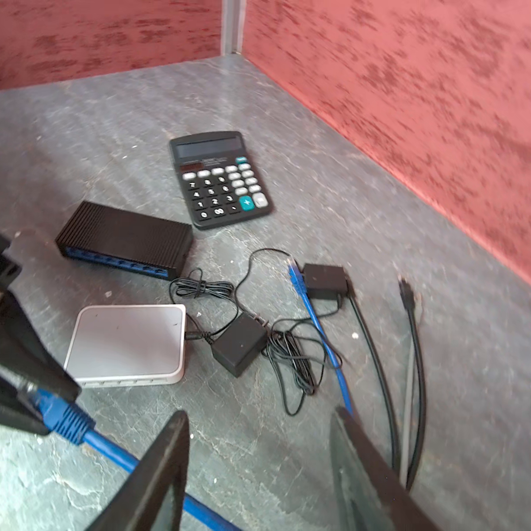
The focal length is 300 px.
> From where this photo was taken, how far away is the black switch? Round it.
I'd estimate 35 cm.
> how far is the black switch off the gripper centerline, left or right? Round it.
15 cm to the left to line up with the black switch.
